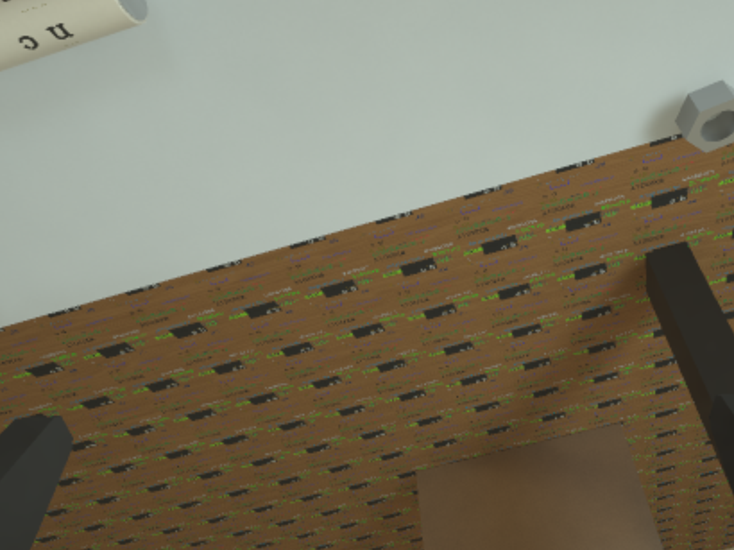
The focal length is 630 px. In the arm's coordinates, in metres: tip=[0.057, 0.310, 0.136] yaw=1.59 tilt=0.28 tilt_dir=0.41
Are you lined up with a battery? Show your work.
Battery: at (6, 31)
Where the gripper would land: (371, 186)
Offset right in the image ≈ -0.051 m
Offset up in the image ≈ 0.051 m
Image right, in the arm's axes = (cos(yaw), sin(yaw)) = (cos(1.59), sin(1.59)) = (-0.019, 1.000)
Image up, in the arm's axes = (-sin(yaw), cos(yaw)) = (-1.000, -0.019)
Move = offset right * image right + offset up * image up = -0.051 * (-0.019, 1.000) + 0.051 * (-1.000, -0.019) = (-0.050, -0.052) m
Target = tip + move = (0.057, 0.310) + (-0.050, -0.052) = (0.007, 0.258) m
Distance to move = sqrt((-0.050)^2 + (-0.052)^2) = 0.072 m
Lined up (within 0.02 m)? 0.072 >= 0.02, so no
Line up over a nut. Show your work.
Nut: at (716, 126)
Where the gripper would land: (371, 186)
Offset right in the image ≈ 0.078 m
Offset up in the image ≈ 0.010 m
Image right, in the arm's axes = (cos(yaw), sin(yaw)) = (cos(1.59), sin(1.59)) = (-0.019, 1.000)
Image up, in the arm's axes = (-sin(yaw), cos(yaw)) = (-1.000, -0.019)
Move = offset right * image right + offset up * image up = 0.078 * (-0.019, 1.000) + 0.010 * (-1.000, -0.019) = (-0.011, 0.078) m
Target = tip + move = (0.057, 0.310) + (-0.011, 0.078) = (0.046, 0.388) m
Distance to move = sqrt((-0.011)^2 + 0.078^2) = 0.079 m
Lined up already (within 0.02 m)? 0.079 >= 0.02, so no
